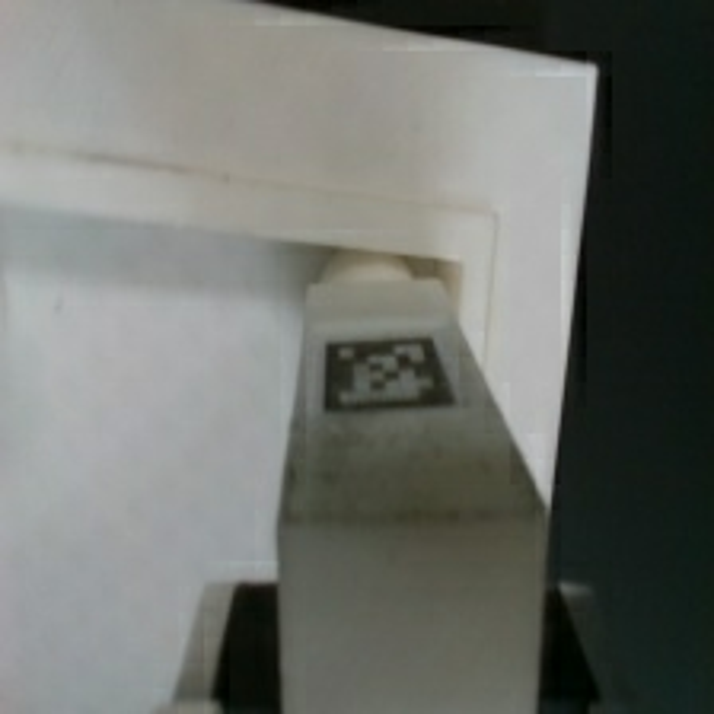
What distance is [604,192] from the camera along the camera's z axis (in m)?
0.146

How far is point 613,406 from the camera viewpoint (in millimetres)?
158

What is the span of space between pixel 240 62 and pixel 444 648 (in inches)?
3.15

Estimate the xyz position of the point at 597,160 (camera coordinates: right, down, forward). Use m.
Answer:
(0.067, -0.031, 0.145)

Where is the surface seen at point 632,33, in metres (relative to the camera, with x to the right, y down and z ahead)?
(0.075, -0.049, 0.140)

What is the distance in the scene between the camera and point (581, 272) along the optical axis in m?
0.150

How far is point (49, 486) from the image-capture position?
0.482ft

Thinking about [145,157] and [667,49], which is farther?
[667,49]

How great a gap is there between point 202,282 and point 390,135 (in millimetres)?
60

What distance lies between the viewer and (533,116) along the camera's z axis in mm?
114

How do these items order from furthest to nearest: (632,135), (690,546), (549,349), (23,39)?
(690,546), (632,135), (549,349), (23,39)

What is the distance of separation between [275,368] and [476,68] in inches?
2.83

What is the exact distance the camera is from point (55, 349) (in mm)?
140

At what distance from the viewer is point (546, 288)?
0.121m

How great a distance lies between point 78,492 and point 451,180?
0.385ft

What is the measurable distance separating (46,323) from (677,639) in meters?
0.208

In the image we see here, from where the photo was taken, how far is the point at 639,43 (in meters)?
0.140

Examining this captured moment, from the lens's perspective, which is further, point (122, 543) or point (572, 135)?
point (122, 543)

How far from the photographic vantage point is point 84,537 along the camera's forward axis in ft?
0.493

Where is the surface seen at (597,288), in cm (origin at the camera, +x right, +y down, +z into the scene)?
(7.0, -1.1, 15.1)

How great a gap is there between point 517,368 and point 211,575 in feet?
0.320

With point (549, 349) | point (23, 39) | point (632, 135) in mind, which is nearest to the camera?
point (23, 39)

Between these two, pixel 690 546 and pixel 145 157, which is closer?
pixel 145 157
